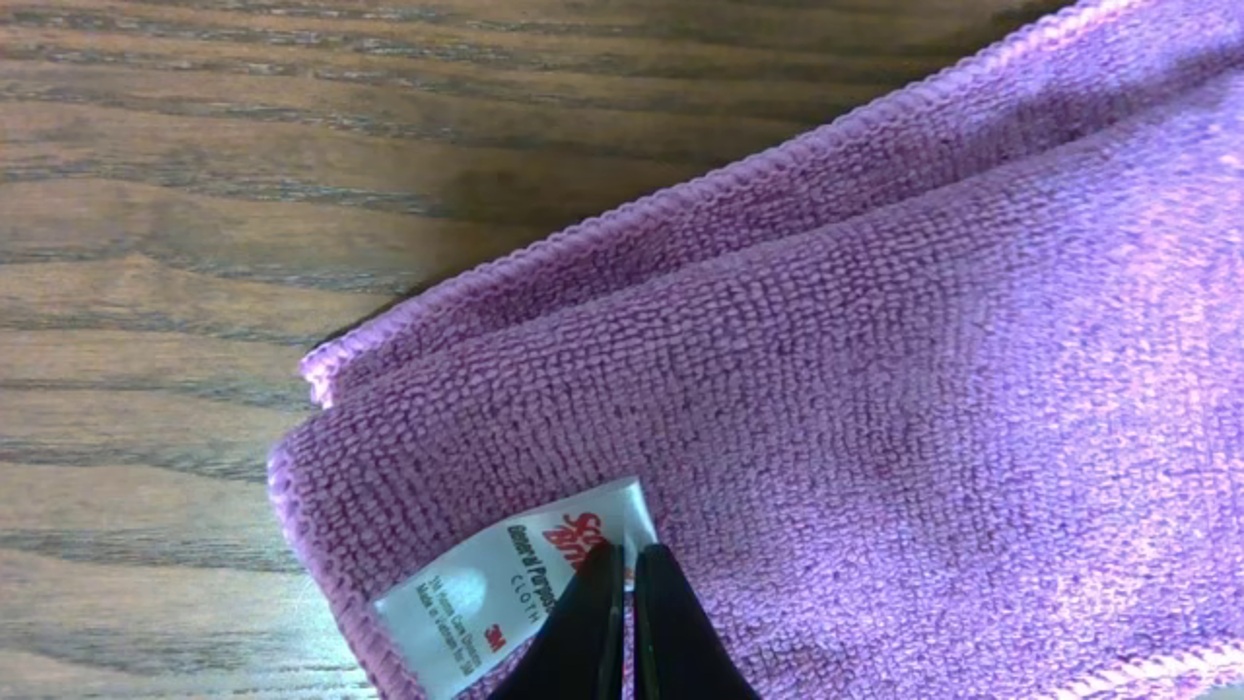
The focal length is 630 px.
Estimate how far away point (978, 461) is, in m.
0.093
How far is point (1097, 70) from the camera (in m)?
0.094
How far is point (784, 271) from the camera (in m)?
0.086
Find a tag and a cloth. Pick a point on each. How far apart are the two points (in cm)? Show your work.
Tag: pixel (463, 611), depth ~ 8.5 cm
Cloth: pixel (887, 339), depth ~ 8.8 cm
Gap in the image plane ~ 6.9 cm
Depth gap = 8.8 - 8.5 = 0.3 cm
Total distance = sqrt(gap in the image plane**2 + depth gap**2) = sqrt(6.9**2 + 0.3**2) = 6.9 cm
